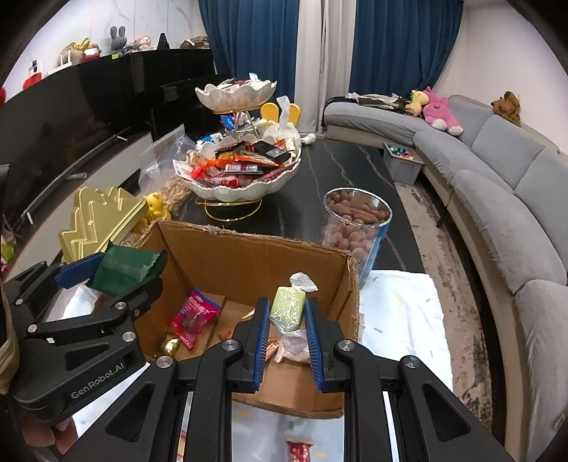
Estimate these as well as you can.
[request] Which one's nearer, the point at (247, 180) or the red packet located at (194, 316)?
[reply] the red packet located at (194, 316)
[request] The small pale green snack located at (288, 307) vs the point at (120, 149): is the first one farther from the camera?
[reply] nope
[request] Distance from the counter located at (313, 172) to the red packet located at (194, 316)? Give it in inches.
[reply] approx. 21 in
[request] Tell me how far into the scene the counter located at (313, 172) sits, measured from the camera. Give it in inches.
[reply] approx. 25 in
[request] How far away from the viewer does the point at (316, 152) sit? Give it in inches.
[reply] approx. 30 in
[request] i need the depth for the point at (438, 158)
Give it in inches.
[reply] approx. 40 in
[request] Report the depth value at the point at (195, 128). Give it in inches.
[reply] approx. 66 in
